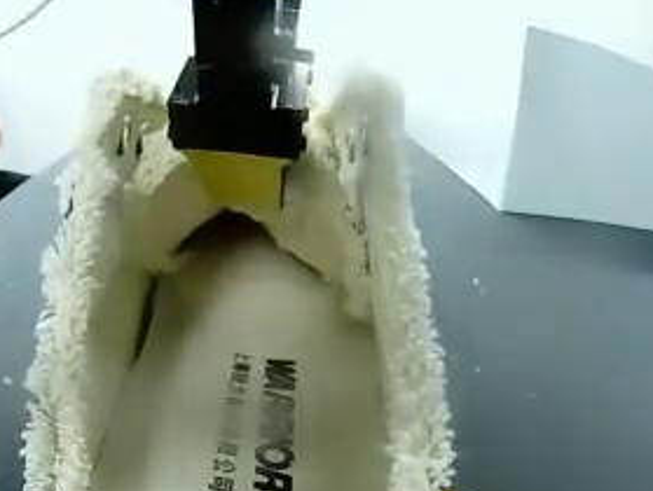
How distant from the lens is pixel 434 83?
481mm

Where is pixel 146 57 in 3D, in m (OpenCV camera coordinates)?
(-0.564, -0.642, 1.475)

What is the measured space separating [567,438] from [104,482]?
0.485ft

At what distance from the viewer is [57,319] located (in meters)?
0.082

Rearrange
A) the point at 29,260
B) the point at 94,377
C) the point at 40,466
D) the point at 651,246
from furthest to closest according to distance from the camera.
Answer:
the point at 651,246 > the point at 29,260 > the point at 94,377 > the point at 40,466

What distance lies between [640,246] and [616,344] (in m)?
0.177

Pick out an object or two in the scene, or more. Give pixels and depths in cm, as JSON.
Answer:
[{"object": "cream insole", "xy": [242, 475], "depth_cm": 9.6}]

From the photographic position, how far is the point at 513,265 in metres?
0.273

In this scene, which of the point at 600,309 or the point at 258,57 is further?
the point at 600,309

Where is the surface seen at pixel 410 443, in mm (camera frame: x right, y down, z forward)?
(15, 32, 77)

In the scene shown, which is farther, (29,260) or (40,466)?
(29,260)

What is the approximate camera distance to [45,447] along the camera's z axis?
0.224 feet

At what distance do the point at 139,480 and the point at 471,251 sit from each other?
0.776 feet

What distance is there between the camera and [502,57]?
1.109ft

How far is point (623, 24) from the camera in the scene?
128.6 cm

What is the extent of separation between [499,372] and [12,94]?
1818 millimetres

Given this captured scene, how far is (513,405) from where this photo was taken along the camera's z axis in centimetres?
16.4

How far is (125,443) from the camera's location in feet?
0.321
